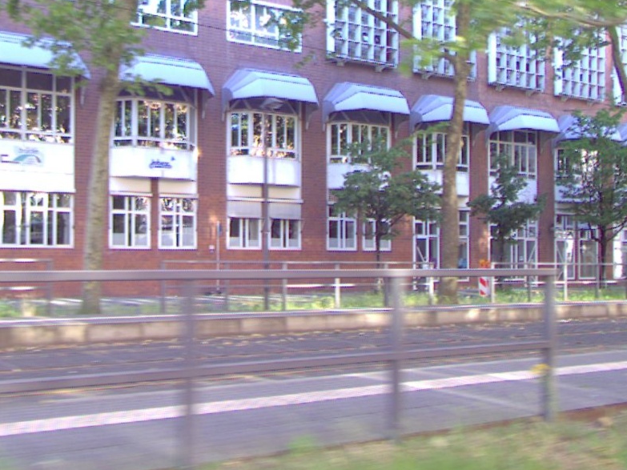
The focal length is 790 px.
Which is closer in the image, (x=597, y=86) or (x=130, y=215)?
(x=130, y=215)

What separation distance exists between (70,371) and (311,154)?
2851cm

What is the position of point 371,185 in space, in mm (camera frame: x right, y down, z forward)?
(2133, -1860, 31609)

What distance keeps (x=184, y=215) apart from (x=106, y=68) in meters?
18.9

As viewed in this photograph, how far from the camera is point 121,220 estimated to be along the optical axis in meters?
30.6

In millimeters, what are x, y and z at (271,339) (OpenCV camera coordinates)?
(-684, 1615, 12661)

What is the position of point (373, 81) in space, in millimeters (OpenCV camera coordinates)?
(2725, -7009, 38408)

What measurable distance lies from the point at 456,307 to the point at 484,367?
10.4m

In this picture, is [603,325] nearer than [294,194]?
Yes

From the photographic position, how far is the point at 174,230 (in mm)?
32390

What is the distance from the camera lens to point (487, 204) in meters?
39.0

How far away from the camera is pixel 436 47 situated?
22.4 ft

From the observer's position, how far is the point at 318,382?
21.3 feet

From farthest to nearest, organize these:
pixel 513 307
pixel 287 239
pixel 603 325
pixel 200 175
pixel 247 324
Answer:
pixel 287 239 > pixel 200 175 > pixel 513 307 > pixel 603 325 > pixel 247 324

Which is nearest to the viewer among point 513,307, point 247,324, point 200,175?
point 247,324

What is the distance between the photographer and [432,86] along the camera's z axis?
137ft

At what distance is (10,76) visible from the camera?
31984mm

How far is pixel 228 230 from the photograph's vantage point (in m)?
37.0

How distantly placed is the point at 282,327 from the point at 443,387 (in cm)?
823

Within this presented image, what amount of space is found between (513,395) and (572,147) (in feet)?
126

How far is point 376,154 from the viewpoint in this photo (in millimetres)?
34058

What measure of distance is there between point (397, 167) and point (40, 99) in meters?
15.4

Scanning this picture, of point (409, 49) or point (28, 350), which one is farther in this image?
point (28, 350)
